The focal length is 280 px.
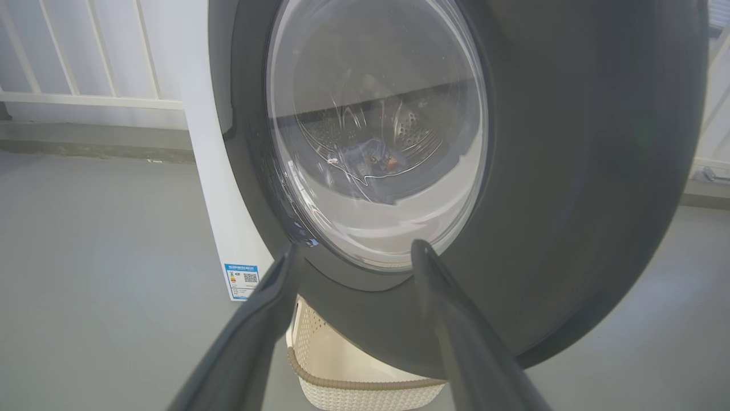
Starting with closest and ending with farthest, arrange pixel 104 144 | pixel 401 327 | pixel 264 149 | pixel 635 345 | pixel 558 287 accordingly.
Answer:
pixel 558 287, pixel 401 327, pixel 264 149, pixel 635 345, pixel 104 144

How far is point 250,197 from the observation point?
433 millimetres

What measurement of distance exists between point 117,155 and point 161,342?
3.156ft

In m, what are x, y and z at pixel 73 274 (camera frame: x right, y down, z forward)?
(-0.701, 0.180, 0.637)

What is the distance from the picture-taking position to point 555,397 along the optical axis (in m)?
0.50

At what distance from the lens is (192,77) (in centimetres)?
39.5

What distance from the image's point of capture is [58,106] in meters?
1.04

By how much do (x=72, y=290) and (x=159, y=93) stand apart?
0.74m

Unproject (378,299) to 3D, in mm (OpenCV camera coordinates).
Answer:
(16, 108, 302)

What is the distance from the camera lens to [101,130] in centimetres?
109.6

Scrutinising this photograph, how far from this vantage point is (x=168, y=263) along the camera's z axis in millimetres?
705

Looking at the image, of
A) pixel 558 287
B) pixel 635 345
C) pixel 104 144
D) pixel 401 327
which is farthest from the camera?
pixel 104 144

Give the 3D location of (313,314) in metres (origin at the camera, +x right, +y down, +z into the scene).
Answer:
(-0.101, 0.232, 0.562)

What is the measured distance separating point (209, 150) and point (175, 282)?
0.41 metres

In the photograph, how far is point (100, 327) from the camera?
0.54 m

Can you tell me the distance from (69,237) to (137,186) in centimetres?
29.0

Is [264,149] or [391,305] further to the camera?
[264,149]

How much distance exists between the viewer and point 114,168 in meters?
1.07

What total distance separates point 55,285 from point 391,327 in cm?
81.0

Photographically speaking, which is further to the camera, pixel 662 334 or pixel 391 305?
pixel 662 334

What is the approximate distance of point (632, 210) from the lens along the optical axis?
5.01 inches

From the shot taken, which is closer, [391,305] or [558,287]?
[558,287]

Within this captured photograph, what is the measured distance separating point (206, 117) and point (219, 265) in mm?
436
